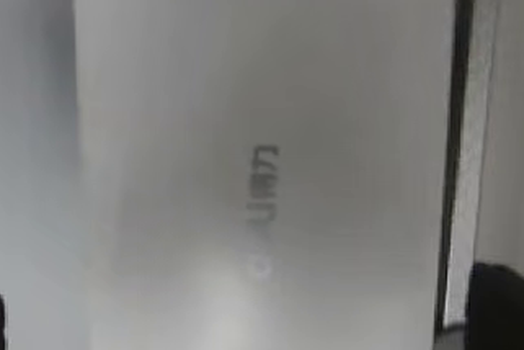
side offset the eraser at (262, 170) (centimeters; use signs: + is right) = 0.6
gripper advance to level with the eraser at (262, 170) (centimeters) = 3.0
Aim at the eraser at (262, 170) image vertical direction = up
